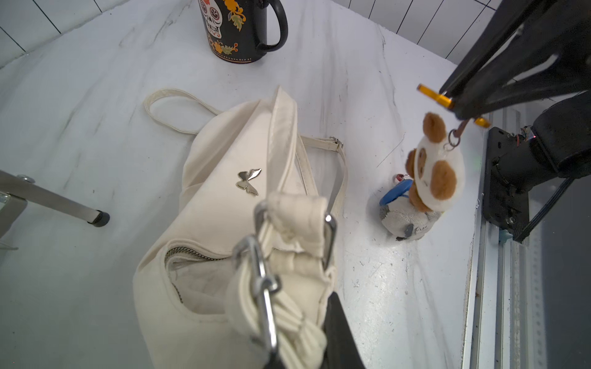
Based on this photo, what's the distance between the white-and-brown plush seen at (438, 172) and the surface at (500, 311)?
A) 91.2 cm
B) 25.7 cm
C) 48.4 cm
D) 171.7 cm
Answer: B
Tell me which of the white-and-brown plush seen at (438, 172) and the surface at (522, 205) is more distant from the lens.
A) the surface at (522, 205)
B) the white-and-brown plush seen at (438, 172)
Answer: A
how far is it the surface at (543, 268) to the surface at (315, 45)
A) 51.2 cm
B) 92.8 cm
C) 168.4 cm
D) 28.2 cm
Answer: A
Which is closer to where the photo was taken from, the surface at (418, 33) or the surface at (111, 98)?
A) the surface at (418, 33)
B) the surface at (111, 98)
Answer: B
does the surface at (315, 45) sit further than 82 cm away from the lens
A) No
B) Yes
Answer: A
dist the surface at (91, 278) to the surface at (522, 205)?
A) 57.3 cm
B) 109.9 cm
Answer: A
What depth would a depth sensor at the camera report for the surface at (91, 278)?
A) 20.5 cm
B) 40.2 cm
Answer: A
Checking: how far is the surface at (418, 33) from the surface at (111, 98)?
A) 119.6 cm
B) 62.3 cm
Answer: B
